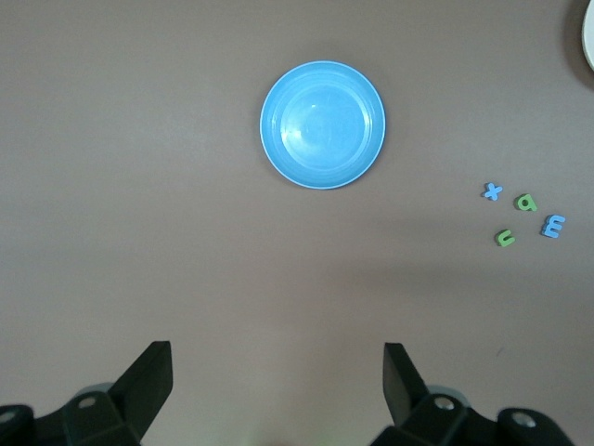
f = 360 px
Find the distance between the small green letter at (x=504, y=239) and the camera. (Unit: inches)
24.0 inches, roughly.

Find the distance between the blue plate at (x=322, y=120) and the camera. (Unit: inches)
23.3 inches, roughly.

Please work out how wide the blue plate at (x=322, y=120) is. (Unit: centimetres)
I'd estimate 19.9 centimetres.

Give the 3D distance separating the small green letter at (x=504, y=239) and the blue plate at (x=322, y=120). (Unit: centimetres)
Approximately 36.8 centimetres.

